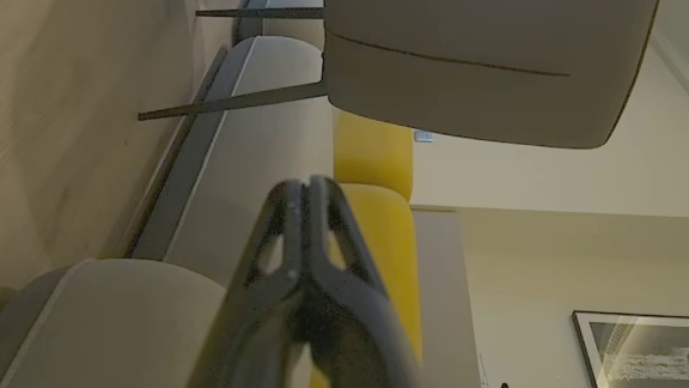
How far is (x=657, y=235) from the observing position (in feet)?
8.630

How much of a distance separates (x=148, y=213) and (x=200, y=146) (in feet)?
0.665

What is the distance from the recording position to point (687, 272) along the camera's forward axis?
2.696m

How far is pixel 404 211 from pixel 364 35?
4.381 feet

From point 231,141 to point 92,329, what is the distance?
78.4 centimetres

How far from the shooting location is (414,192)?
2.677 m

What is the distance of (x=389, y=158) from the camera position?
245.9 cm

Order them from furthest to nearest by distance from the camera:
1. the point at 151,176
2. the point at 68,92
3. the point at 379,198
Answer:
the point at 379,198 → the point at 151,176 → the point at 68,92

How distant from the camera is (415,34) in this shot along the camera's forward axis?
0.990 metres

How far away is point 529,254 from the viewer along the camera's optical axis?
2767mm

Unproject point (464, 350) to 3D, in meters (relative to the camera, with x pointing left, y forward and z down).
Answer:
(-0.412, 2.120, 0.534)

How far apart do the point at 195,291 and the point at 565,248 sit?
7.552ft

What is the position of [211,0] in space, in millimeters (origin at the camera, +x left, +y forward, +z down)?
(386, 1607, -556)

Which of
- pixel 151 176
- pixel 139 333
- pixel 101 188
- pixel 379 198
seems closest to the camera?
pixel 139 333

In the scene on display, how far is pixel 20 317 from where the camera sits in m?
0.692

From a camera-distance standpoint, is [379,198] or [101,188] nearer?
[101,188]

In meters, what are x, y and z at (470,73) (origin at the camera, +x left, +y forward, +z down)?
(-0.219, 1.009, -0.212)

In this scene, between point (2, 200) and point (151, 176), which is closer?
point (2, 200)

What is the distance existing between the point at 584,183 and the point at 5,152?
247.1cm

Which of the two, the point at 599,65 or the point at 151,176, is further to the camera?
the point at 151,176

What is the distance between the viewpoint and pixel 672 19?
3461 mm

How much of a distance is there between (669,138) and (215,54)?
7.724 feet

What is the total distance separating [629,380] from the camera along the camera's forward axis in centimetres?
233.1
